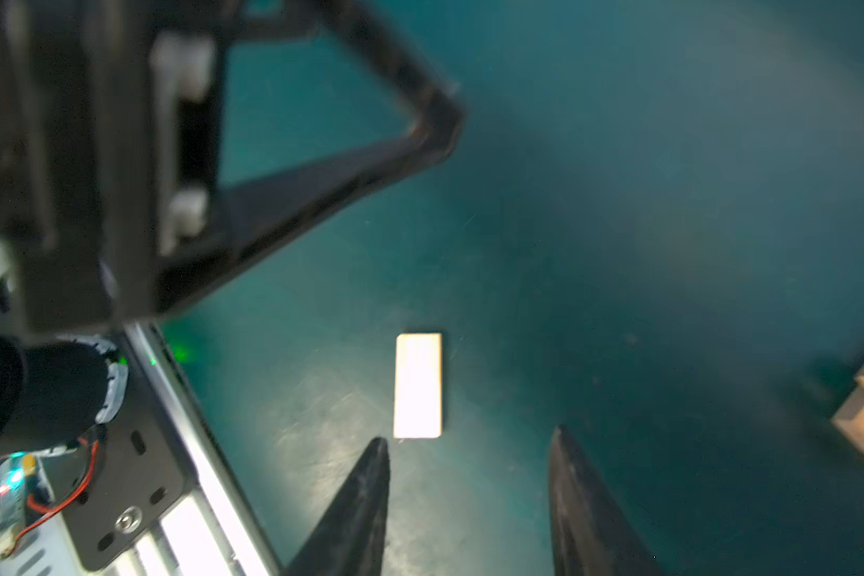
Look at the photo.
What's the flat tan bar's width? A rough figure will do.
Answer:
3 cm
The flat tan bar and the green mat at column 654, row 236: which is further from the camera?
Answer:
the green mat
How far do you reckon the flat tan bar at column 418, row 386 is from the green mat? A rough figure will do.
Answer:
21 cm
